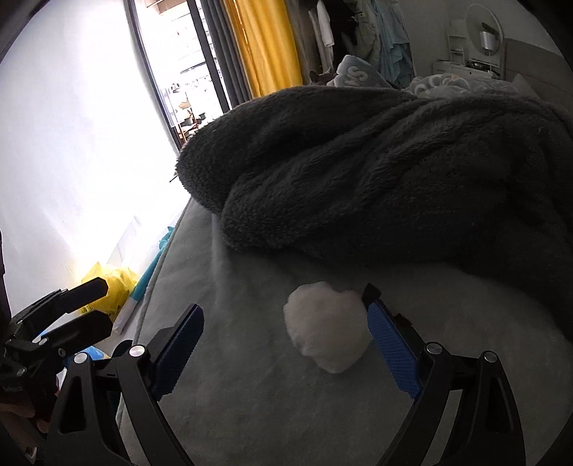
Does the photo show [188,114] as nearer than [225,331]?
No

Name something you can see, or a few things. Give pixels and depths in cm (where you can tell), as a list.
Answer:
- crumpled white tissue wad (325, 327): 12.7 cm
- light grey bed sheet (248, 396): 12.8 cm
- yellow bag (110, 286)

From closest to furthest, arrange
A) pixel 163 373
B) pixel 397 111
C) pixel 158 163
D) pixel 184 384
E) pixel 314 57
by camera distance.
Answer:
pixel 163 373 < pixel 184 384 < pixel 397 111 < pixel 314 57 < pixel 158 163

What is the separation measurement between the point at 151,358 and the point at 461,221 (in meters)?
0.210

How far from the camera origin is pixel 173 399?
5.00 inches

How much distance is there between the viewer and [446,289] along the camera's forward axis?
0.545 feet

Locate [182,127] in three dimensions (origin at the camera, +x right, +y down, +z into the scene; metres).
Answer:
(-1.149, -1.174, 2.106)

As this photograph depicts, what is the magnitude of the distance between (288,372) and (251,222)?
120 mm

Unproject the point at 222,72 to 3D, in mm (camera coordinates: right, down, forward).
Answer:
(-484, -1229, 1346)

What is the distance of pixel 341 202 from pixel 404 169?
5.7 cm

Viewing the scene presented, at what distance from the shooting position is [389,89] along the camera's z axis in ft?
0.737

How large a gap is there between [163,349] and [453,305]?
215 millimetres

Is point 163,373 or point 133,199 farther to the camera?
point 133,199

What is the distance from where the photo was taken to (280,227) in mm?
171

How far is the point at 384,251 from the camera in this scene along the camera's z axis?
0.158 meters

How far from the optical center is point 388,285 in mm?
186

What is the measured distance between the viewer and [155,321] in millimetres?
199

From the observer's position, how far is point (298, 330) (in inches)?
5.34
